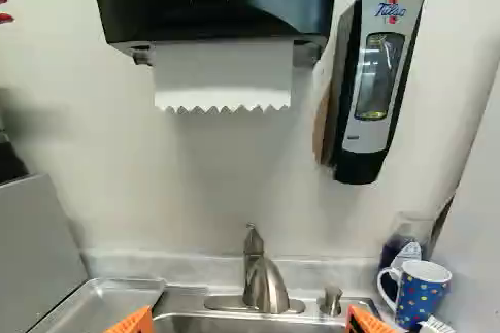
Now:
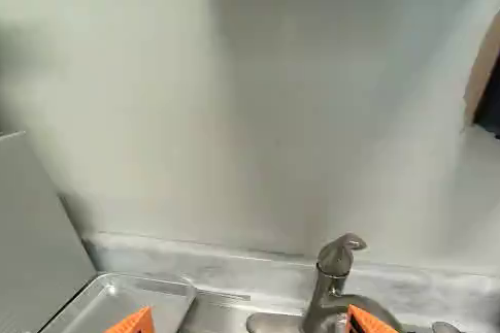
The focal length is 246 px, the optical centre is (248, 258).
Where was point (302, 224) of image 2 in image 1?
[238, 230]
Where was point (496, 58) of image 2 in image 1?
[323, 129]
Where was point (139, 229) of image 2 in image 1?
[123, 242]
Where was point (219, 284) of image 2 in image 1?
[181, 279]
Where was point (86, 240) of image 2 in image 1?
[82, 253]
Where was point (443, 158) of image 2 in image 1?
[311, 183]
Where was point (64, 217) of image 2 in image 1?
[68, 232]
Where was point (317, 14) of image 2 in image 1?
[227, 111]
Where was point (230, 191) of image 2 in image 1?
[188, 210]
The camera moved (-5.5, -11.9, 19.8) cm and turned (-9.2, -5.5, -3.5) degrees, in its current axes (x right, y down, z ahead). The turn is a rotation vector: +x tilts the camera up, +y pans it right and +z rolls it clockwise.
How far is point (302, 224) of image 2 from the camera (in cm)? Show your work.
Match in image 1: (238, 230)
Lens distortion: small
Corrected for the turn = (238, 230) rotated by (9.2, 5.5, 3.5) degrees = (265, 189)
Parallax in x = 265 - 302 = -37 px
Pixels from centre = 265 - 248 = 17 px
Depth = (focal length · move right - pixels from centre · move ahead) / parallax = (246 · (-5.5) - 17 · 19.8) / (-37) = (-1353 - 336.6) / (-37) = -1689.6 / (-37) = 45.7 cm
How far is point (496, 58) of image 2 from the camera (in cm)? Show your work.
Match in image 1: (323, 129)
Lens distortion: too large to triangulate
Depth by eye ≈ 26.7 cm
